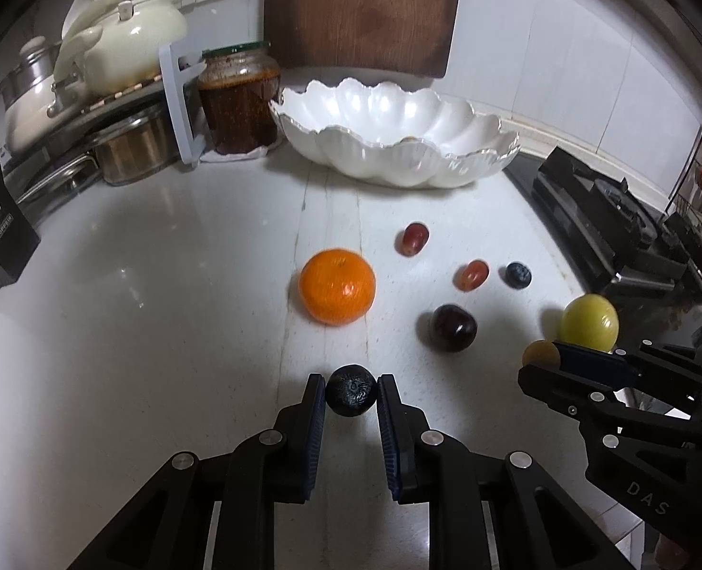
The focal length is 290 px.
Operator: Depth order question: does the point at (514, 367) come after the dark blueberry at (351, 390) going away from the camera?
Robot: Yes.
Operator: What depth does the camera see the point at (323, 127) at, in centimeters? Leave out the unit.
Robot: 35.0
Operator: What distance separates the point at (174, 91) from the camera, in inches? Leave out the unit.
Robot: 8.6
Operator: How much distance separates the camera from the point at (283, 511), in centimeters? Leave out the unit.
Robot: 10.6
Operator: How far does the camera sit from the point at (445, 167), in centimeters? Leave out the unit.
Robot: 22.5
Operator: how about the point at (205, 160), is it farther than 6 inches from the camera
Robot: Yes.
